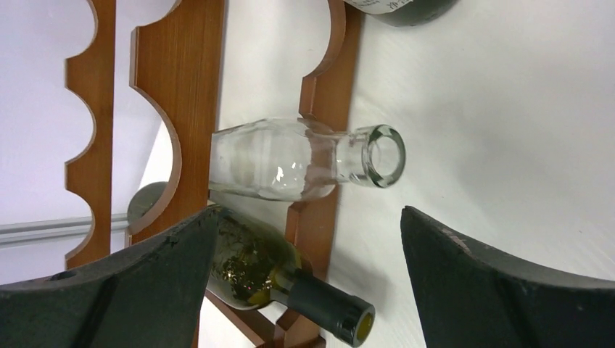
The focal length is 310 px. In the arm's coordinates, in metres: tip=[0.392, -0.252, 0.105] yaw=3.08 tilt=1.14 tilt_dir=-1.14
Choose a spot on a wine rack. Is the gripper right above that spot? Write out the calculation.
Wine rack: at (175, 54)
Spot straight below the gripper: (406, 205)
Error right in the picture ~ -0.038 m
Error up in the picture ~ 0.075 m
Picture right, in the arm's axes = (cos(yaw), sin(yaw)) = (cos(3.08), sin(3.08)) = (-0.998, 0.062)
Picture up, in the arm's axes = (-sin(yaw), cos(yaw)) = (-0.062, -0.998)
Move = error right * picture right + error up * picture up = -0.038 * (-0.998, 0.062) + 0.075 * (-0.062, -0.998) = (0.033, -0.077) m
New position = tip + move = (0.392, -0.252) + (0.033, -0.077) = (0.425, -0.329) m
Distance to move = sqrt(0.033**2 + (-0.077)**2) = 0.084 m
Lined up (within 0.02 m)? 0.084 >= 0.02, so no
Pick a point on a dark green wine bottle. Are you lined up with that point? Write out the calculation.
Dark green wine bottle: at (426, 14)
Spot straight below the gripper: (406, 205)
Error right in the picture ~ 0.027 m
Error up in the picture ~ 0.114 m
Picture right, in the arm's axes = (cos(yaw), sin(yaw)) = (cos(3.08), sin(3.08)) = (-0.998, 0.062)
Picture up, in the arm's axes = (-sin(yaw), cos(yaw)) = (-0.062, -0.998)
Move = error right * picture right + error up * picture up = 0.027 * (-0.998, 0.062) + 0.114 * (-0.062, -0.998) = (-0.034, -0.112) m
New position = tip + move = (0.392, -0.252) + (-0.034, -0.112) = (0.358, -0.364) m
Distance to move = sqrt((-0.034)**2 + (-0.112)**2) = 0.117 m
Lined up (within 0.02 m)? 0.117 >= 0.02, so no
